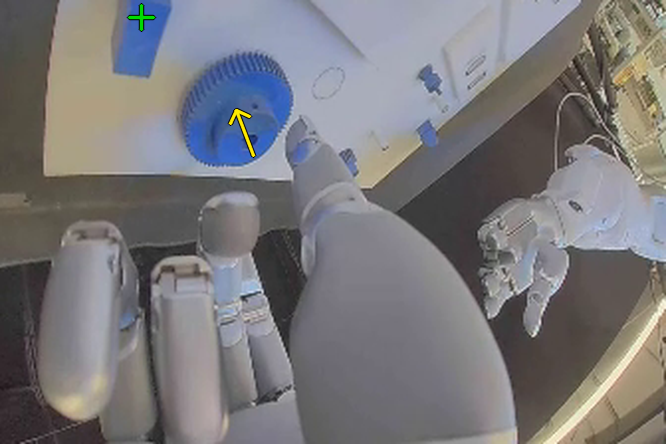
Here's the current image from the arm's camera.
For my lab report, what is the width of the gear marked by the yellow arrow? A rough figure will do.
56 mm

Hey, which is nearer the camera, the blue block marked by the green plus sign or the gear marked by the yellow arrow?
the blue block

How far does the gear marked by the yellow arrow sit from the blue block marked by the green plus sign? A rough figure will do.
61 mm

